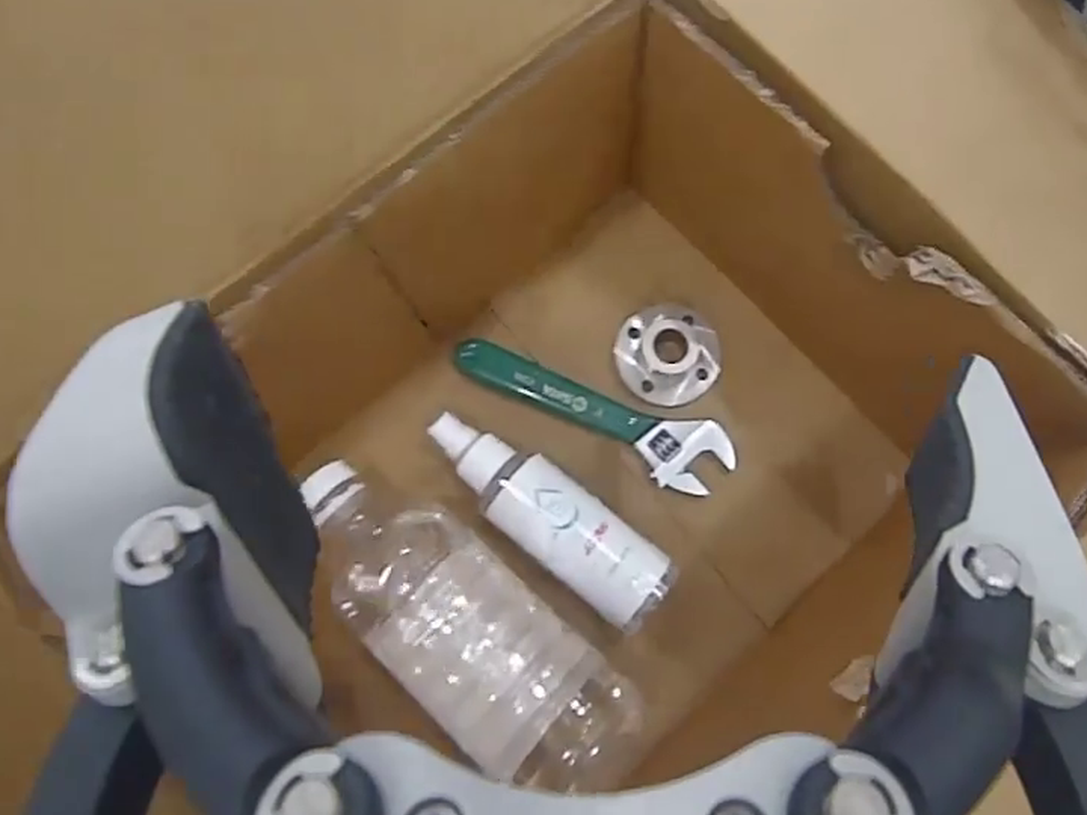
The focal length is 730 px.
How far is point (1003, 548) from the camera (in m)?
0.086
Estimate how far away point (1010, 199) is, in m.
0.256
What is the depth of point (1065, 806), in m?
0.072
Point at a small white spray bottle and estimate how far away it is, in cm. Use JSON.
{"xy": [563, 527], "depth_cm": 33.4}
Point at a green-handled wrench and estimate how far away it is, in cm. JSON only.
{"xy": [671, 444], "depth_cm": 37.2}
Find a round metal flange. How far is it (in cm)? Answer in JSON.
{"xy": [663, 350], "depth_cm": 39.5}
